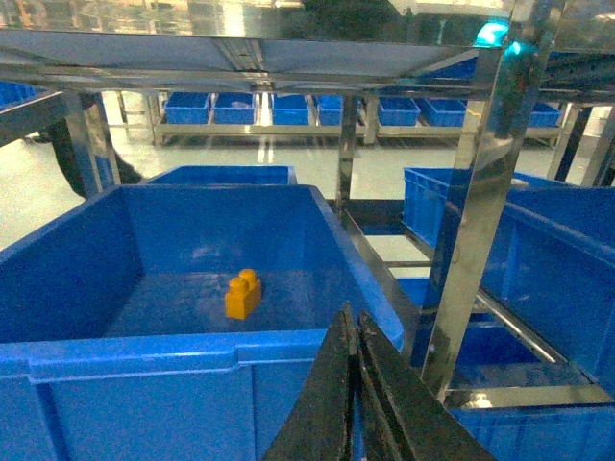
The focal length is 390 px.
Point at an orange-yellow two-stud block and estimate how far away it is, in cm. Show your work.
Position in the image: (244, 295)
Edge pixels: (243, 270), (243, 319)
Size in the image = 319 - 270 = 49 px
Physical size ~ 7.4 cm
Depth = focal length * physical size / size in the image = 390 * 7.4 / 49 = 58.9 cm
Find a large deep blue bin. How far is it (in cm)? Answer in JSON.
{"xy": [197, 175], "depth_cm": 110.5}
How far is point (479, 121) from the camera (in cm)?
31.1
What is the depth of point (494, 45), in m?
0.275
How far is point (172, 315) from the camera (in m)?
0.593
